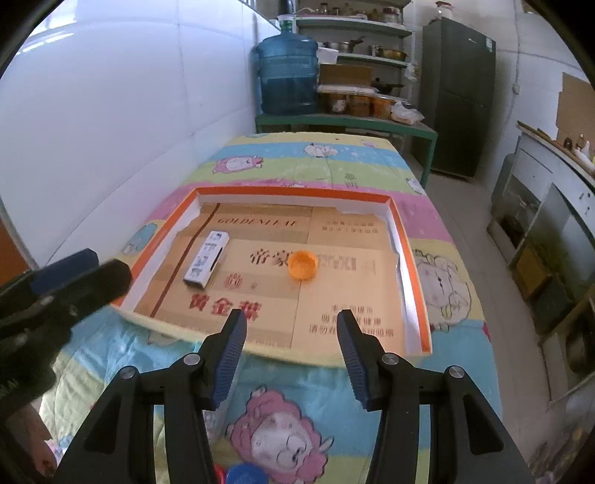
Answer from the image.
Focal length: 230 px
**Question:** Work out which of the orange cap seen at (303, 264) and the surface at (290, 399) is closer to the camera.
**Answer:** The surface at (290, 399)

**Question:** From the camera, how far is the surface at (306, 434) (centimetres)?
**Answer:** 13.1 centimetres

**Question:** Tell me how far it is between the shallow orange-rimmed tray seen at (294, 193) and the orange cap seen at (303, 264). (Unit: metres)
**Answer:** 0.125 metres

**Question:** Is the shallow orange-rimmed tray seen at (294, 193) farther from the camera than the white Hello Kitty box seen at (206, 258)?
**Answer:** Yes

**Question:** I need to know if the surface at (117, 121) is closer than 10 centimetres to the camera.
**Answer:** No

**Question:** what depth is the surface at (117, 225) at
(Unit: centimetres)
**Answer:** 28.5 centimetres

